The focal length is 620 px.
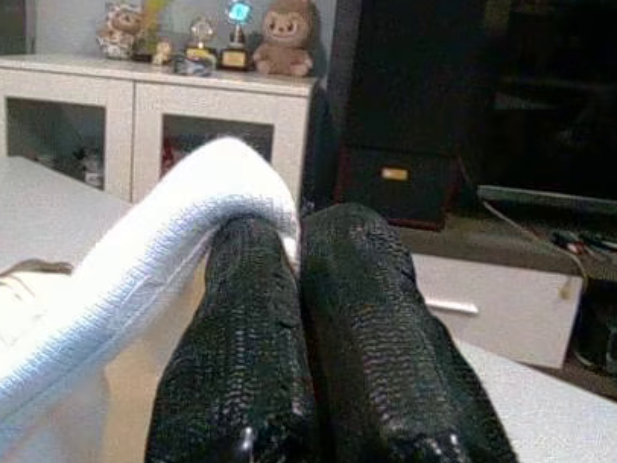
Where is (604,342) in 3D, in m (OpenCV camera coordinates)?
(0.559, 0.207, 1.250)

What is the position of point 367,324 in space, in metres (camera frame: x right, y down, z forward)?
(0.006, 0.010, 0.068)

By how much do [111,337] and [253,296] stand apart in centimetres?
2.9

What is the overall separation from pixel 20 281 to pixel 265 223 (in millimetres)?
417

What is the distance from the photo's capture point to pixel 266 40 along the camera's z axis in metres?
1.41

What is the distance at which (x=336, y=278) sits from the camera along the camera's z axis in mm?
79

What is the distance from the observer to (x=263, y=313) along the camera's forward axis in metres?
0.07

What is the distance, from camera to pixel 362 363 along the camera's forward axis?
0.209 ft

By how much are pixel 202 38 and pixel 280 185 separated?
142.3 cm

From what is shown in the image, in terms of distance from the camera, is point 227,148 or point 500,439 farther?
point 227,148

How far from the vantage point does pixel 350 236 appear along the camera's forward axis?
8.7cm

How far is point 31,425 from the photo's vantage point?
96 millimetres

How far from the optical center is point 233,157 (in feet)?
0.32

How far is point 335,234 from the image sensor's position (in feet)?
0.29

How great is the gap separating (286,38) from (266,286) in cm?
139.9

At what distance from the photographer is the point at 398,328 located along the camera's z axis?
0.219 ft

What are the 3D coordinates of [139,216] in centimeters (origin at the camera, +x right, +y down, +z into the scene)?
(-2.6, -0.2, 9.2)

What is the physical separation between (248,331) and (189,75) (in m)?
1.21

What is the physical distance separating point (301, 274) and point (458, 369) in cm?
3.0
